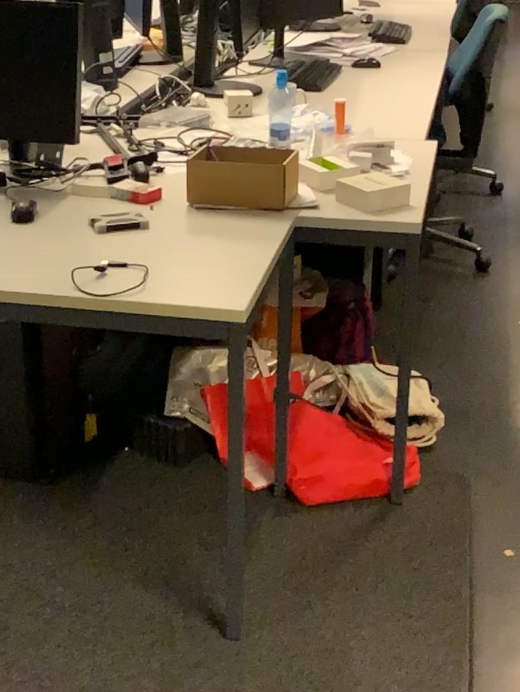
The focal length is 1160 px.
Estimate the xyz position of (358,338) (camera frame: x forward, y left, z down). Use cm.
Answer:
(300, -25, -2)

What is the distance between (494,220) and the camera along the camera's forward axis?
196 inches

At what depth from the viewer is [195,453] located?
3.05 metres

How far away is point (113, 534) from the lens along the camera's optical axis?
8.93 ft

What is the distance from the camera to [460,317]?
3.99 metres

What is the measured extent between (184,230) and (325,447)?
77 cm

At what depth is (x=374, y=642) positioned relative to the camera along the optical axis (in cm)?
238

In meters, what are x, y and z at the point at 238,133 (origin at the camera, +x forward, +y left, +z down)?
(3.32, 0.06, -0.62)

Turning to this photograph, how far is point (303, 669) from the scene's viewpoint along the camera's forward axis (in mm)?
2297

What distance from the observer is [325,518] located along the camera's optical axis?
2809 mm

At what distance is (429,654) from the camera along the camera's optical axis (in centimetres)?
235

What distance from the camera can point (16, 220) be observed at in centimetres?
254

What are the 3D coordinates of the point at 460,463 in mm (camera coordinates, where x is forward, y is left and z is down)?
(3081, -526, 308)

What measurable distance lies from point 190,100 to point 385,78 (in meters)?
0.85
